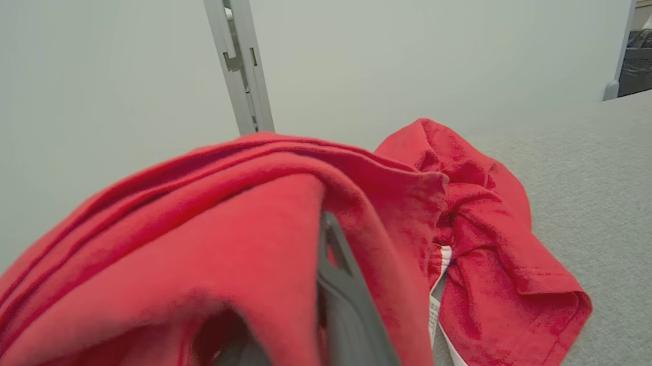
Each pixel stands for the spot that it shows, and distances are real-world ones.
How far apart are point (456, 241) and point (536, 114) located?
2.824 ft

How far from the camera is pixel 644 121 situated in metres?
0.49

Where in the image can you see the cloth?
(154,273)

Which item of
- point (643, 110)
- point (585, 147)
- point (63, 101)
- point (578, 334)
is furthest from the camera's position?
point (63, 101)

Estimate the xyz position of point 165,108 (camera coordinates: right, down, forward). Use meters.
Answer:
(-0.317, -0.148, 0.710)

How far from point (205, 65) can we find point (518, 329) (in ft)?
2.21

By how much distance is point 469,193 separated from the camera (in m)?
0.29

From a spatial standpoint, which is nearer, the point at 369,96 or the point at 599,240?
the point at 599,240

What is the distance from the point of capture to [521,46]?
35.68 inches

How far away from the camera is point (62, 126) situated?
659 millimetres

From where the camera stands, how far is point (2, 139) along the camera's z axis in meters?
0.63

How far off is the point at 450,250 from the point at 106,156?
2.259 ft

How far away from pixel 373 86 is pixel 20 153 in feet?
2.39

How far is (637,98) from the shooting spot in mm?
559

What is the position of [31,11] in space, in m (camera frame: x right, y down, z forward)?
(-0.491, -0.290, 0.581)

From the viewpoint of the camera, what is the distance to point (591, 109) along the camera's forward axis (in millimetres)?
546

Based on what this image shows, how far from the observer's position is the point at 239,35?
709 mm

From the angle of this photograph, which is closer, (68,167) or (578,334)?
(578,334)
